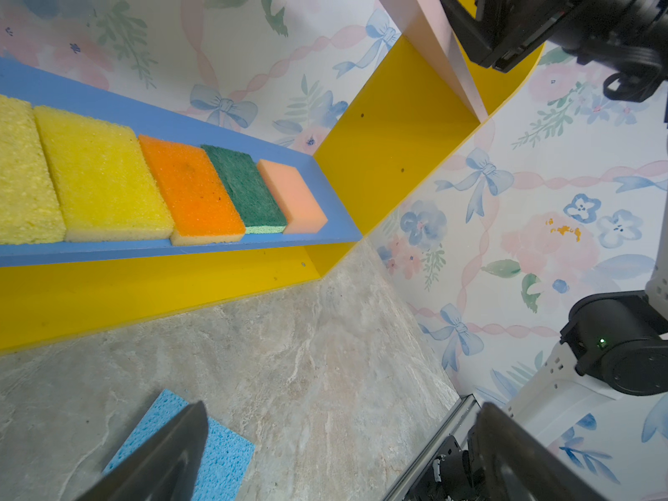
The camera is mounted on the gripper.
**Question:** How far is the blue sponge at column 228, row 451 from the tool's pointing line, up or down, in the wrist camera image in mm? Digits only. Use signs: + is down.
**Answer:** 230

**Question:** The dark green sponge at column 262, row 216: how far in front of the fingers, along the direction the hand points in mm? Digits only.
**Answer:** 257

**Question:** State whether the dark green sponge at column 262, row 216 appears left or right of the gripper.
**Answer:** left

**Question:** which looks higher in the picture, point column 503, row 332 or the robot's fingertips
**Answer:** point column 503, row 332

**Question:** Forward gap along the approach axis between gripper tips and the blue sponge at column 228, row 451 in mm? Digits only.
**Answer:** 127

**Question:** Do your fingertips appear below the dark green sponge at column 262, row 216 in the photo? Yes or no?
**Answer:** yes

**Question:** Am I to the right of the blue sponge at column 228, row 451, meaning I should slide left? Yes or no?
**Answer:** yes

